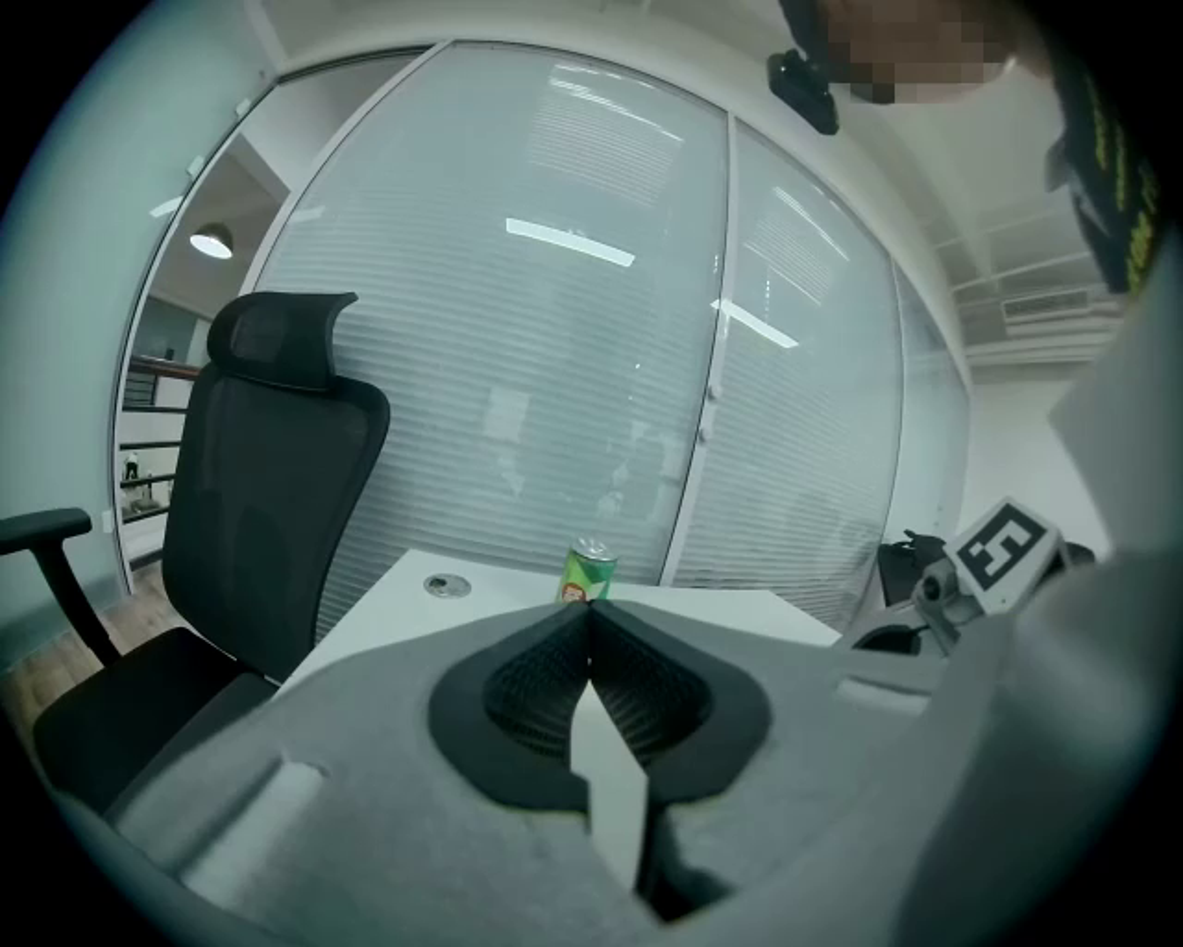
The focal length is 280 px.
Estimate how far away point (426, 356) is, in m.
0.454
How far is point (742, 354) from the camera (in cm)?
59.7
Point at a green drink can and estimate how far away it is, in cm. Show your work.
Pixel: (588, 566)
Endpoints: (564, 566), (610, 578)
Span in the image = √((610 − 564)² + (578 − 566)²) = 48 px
Physical span ≈ 5.9 cm
Depth = focal length × physical span ÷ span in the image = 280 × 5.9 ÷ 48 = 34.4 cm
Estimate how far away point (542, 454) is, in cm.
52.2
